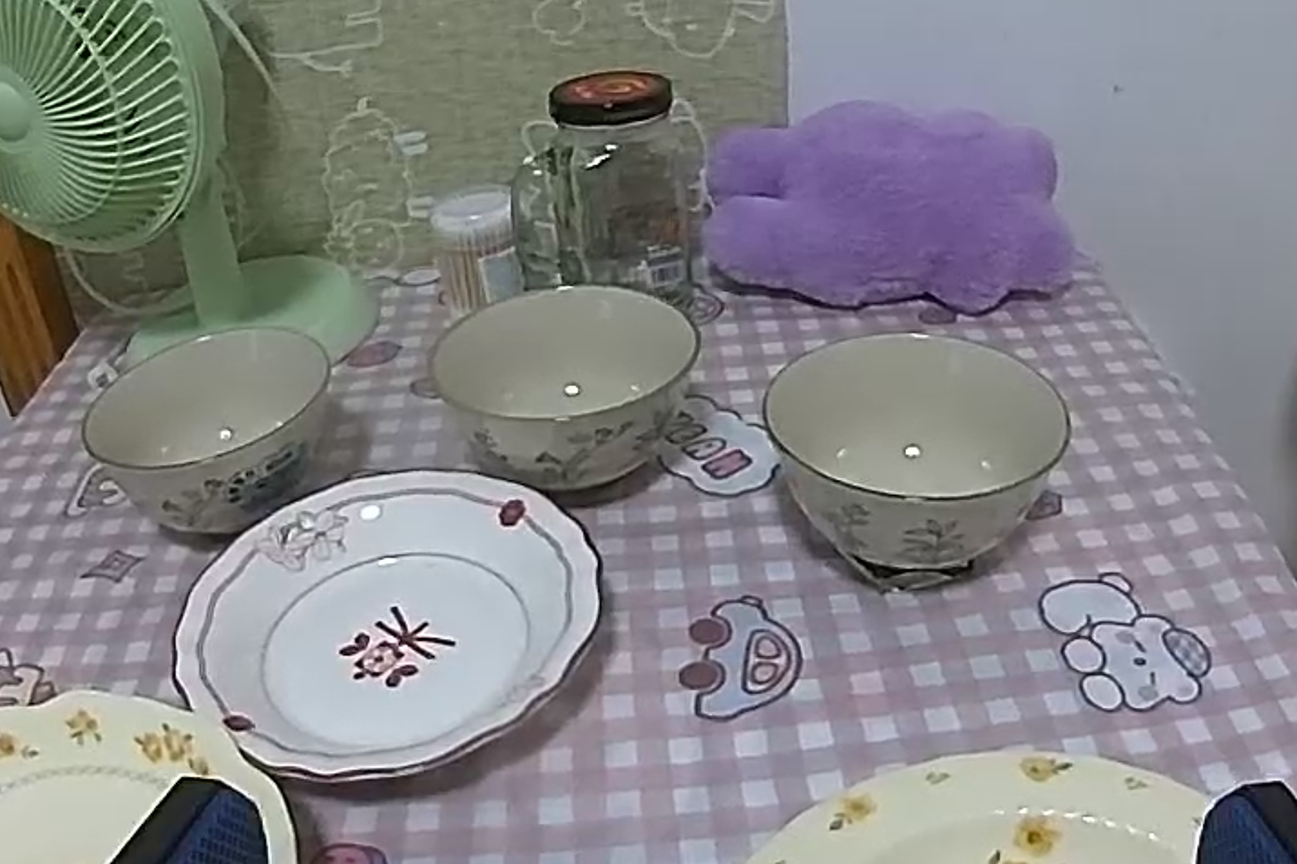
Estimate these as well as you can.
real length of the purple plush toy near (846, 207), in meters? 0.215m
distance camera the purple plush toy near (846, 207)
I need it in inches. 26.0in
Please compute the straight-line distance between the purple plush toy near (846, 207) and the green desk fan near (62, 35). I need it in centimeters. 45.3cm
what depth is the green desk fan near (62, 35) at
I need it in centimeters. 43.8cm
